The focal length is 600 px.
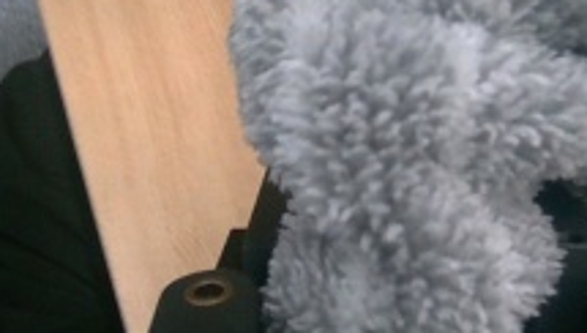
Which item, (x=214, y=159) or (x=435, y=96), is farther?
(x=214, y=159)

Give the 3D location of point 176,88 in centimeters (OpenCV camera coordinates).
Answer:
(-4.5, -3.1, 23.9)

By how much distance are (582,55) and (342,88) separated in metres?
0.03

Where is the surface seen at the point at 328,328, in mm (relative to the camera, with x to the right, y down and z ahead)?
(4, 19, 70)

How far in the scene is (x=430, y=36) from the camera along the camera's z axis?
69 mm

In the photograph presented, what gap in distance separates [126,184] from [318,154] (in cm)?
16.5

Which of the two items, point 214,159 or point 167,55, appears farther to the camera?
point 167,55

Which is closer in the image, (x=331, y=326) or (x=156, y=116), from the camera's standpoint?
(x=331, y=326)

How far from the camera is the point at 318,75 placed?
0.07 metres

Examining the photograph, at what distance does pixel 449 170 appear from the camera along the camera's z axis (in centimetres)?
6.9

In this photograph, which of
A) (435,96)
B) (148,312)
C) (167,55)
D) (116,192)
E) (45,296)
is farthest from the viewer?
(45,296)

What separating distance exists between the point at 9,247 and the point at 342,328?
28.0 cm

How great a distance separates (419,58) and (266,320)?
0.04m

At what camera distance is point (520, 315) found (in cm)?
6.8

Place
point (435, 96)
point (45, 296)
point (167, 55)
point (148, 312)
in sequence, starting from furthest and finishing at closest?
point (45, 296) > point (167, 55) > point (148, 312) > point (435, 96)

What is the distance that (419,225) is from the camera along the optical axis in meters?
0.07

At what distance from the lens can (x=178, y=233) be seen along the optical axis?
0.695 ft

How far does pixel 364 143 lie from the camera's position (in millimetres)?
69

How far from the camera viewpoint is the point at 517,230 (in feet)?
0.23

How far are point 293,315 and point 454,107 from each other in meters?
0.03

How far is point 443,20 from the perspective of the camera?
0.235 feet

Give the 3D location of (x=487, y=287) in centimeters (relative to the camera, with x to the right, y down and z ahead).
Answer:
(2.2, 1.4, 6.6)

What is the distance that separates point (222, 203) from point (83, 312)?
0.412 ft
